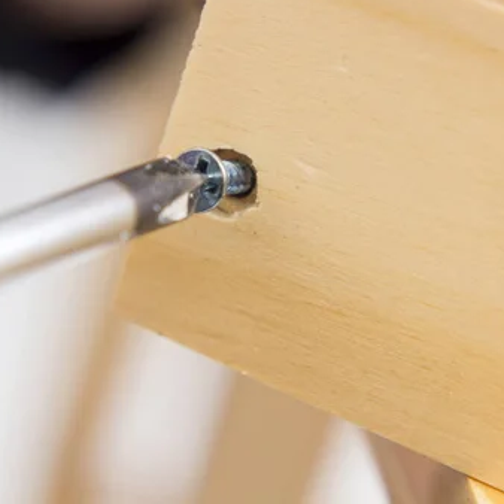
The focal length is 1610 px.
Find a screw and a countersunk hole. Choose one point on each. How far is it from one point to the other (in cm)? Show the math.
Screw: pixel (216, 178), depth ≈ 20.6 cm
Countersunk hole: pixel (237, 200), depth ≈ 21.3 cm
Gap across the image ≈ 0.4 cm
Depth gap = 21.3 − 20.6 = 0.7 cm
Total distance = √(gap across the image² + depth gap²) = √(0.4² + 0.7²) = 0.8 cm
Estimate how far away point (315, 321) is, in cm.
21.4
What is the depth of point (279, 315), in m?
0.217
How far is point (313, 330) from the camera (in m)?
0.215
